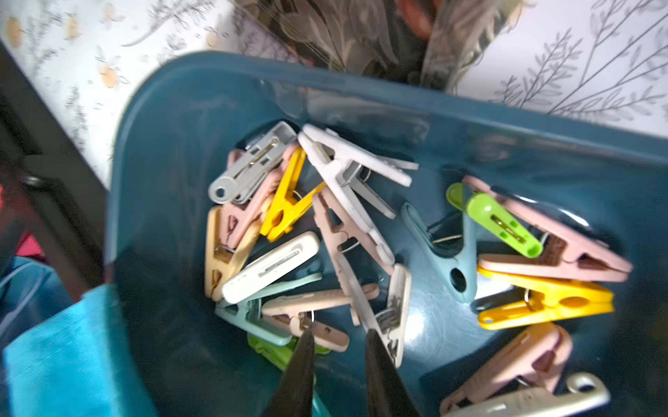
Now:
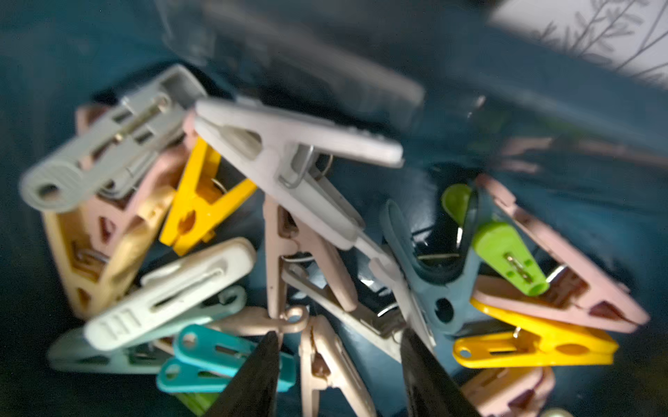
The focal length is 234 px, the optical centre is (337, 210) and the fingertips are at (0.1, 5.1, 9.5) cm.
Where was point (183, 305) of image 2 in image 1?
[276, 274]
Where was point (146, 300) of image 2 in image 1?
[255, 269]
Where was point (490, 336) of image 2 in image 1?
[509, 306]
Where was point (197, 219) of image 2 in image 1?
[284, 215]
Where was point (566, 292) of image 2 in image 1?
[557, 254]
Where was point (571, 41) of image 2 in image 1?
[529, 84]
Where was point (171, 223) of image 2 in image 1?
[267, 220]
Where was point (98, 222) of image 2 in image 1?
[228, 220]
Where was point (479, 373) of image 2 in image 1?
[507, 343]
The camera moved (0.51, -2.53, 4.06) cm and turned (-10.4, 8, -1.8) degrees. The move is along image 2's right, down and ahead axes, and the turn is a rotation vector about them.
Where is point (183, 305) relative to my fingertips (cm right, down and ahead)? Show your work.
Same point in image 1: (276, 274)
Lens distortion: small
With the camera's turn undone = (276, 274) rotated by (10.4, -8, 1.8) degrees = (241, 229)
Shift in y = 229 - 305 = -76 px
Pixels from centre = 229 - 210 = 19 px
Depth = (focal length * move down - pixels from centre * move ahead) / shift = (234 * (-2.53) - 19 * 4.06) / (-76) = (-592.02 - 77.14) / (-76) = -669.16 / (-76) = 8.8 cm
Right of the camera: about -5.8 cm
Down from the camera: about 3.3 cm
From the fingertips = (right, down, depth) - fingertips = (-5.8, 3.3, 8.8) - (0.1, 5.1, 9.5) = (-5.9, -1.8, -0.7) cm
If I closed now, would that point be between the fingertips? no
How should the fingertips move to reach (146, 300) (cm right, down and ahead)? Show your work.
Same point in image 1: (255, 269)
Lens distortion: small
With the camera's turn undone = (255, 269) rotated by (10.4, -8, 1.8) degrees = (218, 224)
Shift in y = 224 - 300 = -76 px
Pixels from centre = 224 - 210 = 14 px
Depth = (focal length * move down - pixels from centre * move ahead) / shift = (234 * (-2.53) - 14 * 4.06) / (-76) = (-592.02 - 56.84) / (-76) = -648.86 / (-76) = 8.5 cm
Right of the camera: about -7.0 cm
Down from the camera: about 3.1 cm
From the fingertips = (right, down, depth) - fingertips = (-7.0, 3.1, 8.5) - (0.1, 5.1, 9.5) = (-7.1, -2.0, -1.0) cm
If I closed now, would that point be between the fingertips? no
